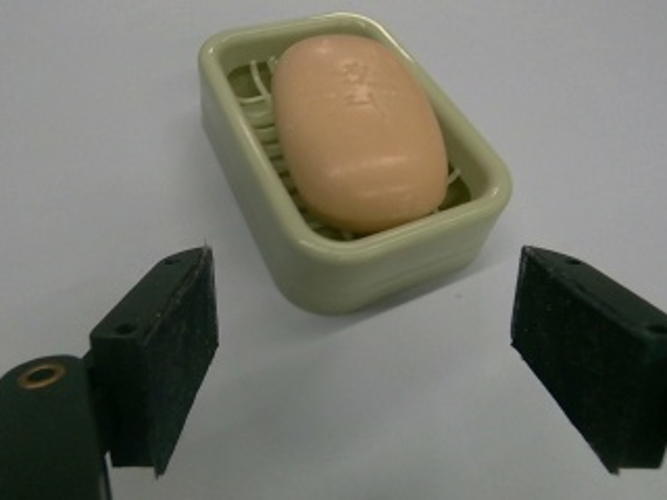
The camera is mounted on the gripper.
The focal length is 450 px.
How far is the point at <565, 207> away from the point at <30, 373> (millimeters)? 203
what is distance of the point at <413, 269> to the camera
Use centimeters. 15.7
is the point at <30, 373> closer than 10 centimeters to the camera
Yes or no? Yes
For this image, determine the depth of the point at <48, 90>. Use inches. 8.0
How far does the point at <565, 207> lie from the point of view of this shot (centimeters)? 20.1
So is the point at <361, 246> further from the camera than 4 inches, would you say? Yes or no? Yes
